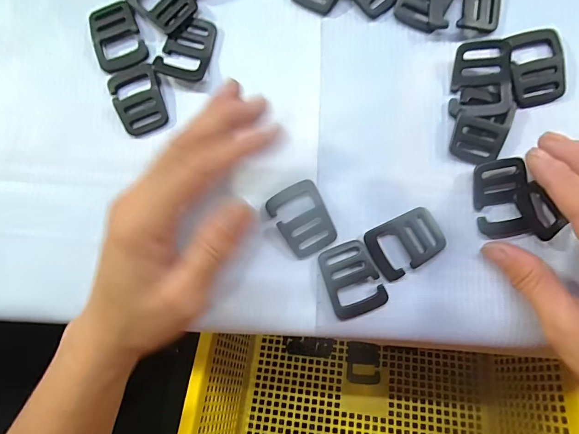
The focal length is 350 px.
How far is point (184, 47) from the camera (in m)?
0.22
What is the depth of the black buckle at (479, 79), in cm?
20.6
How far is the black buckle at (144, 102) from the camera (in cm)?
22.3
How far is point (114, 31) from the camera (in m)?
0.22
